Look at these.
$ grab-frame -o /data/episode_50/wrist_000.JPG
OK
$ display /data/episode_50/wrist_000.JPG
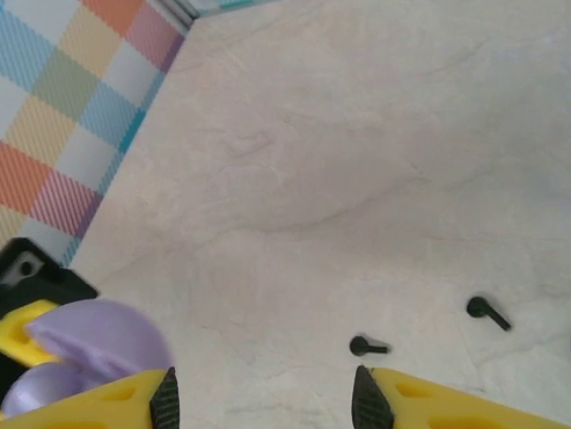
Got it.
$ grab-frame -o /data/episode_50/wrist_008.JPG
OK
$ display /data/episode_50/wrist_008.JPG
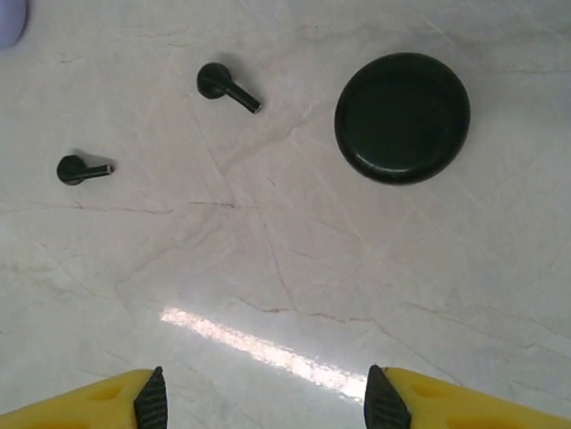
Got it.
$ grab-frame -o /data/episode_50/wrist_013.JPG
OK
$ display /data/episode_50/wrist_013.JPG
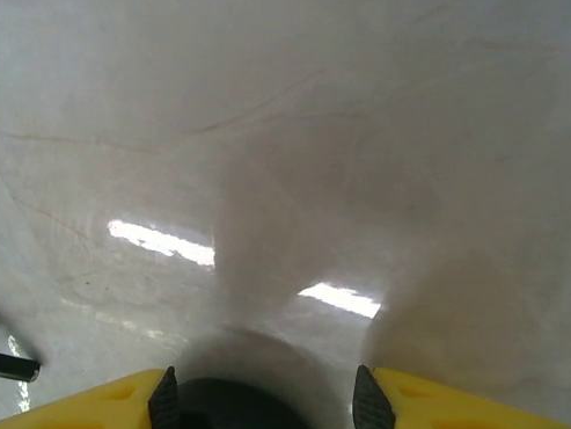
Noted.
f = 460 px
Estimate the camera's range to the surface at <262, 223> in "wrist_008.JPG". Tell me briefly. It's roughly 214 mm from the lens.
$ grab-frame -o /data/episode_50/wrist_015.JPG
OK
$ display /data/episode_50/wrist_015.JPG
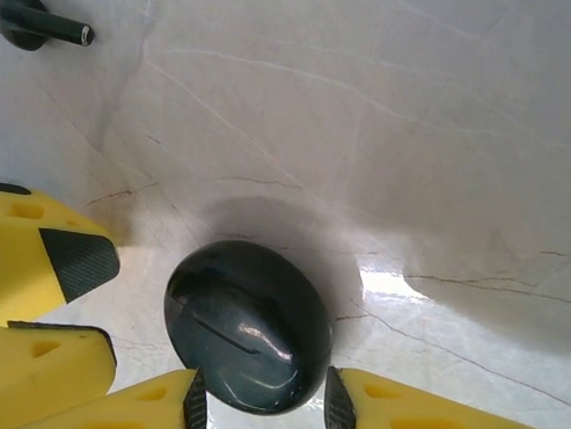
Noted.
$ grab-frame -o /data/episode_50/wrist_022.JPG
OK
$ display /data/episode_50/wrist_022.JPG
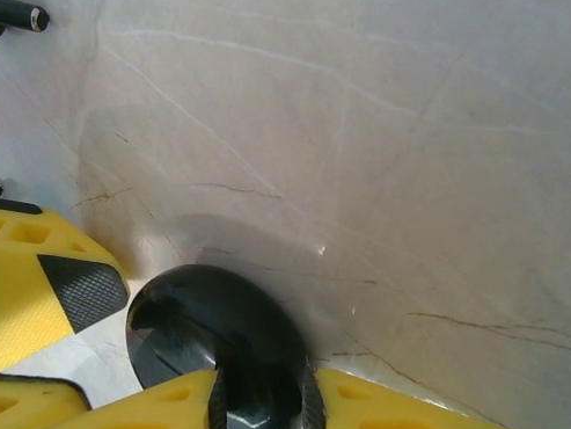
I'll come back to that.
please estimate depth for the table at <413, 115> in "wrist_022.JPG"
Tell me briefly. The camera is 67 mm from the table at <413, 115> in "wrist_022.JPG".
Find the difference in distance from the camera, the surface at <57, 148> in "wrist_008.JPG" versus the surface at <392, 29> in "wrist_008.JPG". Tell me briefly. The surface at <57, 148> in "wrist_008.JPG" is 67 mm farther back.
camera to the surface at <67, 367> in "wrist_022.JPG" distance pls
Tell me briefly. Depth: 215 mm.
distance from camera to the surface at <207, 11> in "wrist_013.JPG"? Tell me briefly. It's about 72 mm away.
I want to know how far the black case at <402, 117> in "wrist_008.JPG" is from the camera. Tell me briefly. Approximately 169 mm.
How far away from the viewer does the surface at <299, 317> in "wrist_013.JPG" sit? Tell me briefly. 94 mm, roughly.
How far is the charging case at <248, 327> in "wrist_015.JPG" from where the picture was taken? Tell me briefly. Roughly 110 mm from the viewpoint.
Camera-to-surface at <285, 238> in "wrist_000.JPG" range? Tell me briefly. Approximately 484 mm.
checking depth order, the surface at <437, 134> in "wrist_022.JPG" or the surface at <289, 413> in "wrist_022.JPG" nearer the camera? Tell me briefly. The nearer one is the surface at <437, 134> in "wrist_022.JPG".
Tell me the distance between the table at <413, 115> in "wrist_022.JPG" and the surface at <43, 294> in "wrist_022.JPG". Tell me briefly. Estimated: 111 mm.
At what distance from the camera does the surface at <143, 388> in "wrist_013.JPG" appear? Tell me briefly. Maybe 78 mm.
